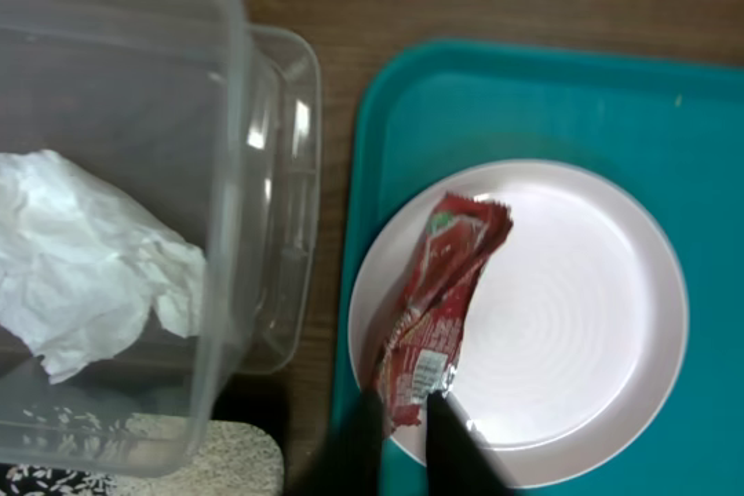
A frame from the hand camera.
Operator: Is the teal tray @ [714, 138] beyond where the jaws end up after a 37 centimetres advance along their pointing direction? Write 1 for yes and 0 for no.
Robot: 0
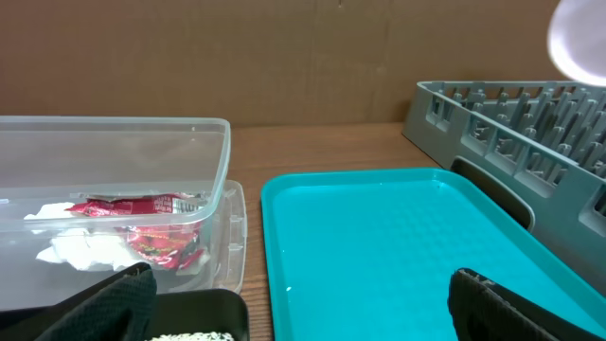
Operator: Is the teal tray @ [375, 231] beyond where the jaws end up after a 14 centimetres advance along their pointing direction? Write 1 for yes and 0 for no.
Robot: 1
